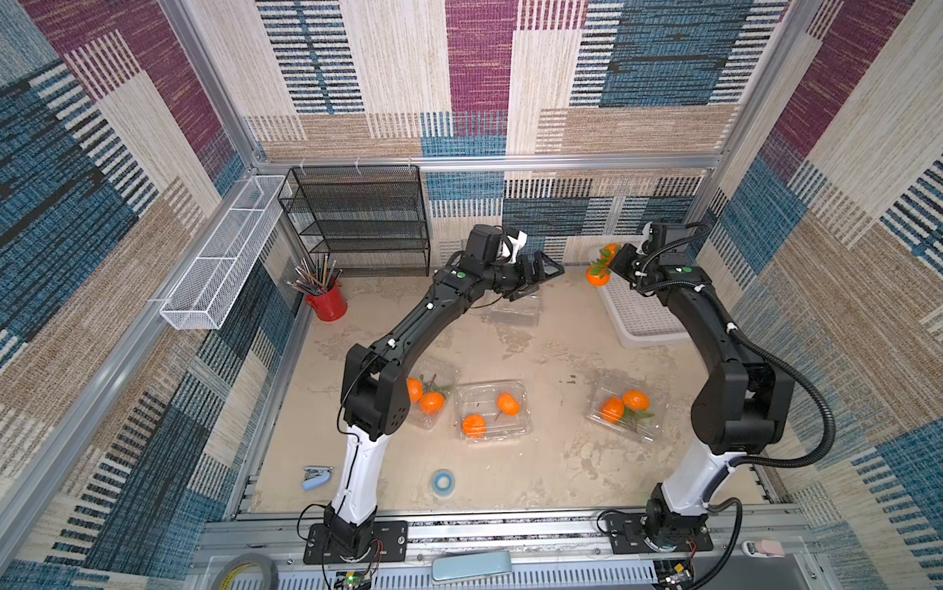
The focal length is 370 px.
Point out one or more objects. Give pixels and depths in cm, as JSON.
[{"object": "orange left container", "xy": [431, 403], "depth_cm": 87.7}, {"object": "orange right container", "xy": [612, 409], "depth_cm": 85.9}, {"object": "orange middle container", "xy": [506, 401], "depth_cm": 88.8}]
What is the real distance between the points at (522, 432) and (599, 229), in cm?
68.1
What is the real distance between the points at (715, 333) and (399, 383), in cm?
46.4
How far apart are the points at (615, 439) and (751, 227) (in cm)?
60.1
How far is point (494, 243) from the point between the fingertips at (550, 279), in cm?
19.4
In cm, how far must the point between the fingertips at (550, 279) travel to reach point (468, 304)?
24.2
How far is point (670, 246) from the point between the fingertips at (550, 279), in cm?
24.7
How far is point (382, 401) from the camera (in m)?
0.539
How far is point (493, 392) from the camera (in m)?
0.920
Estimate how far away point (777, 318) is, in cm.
82.1
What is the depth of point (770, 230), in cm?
83.3
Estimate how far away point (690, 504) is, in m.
0.621
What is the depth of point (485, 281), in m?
0.695
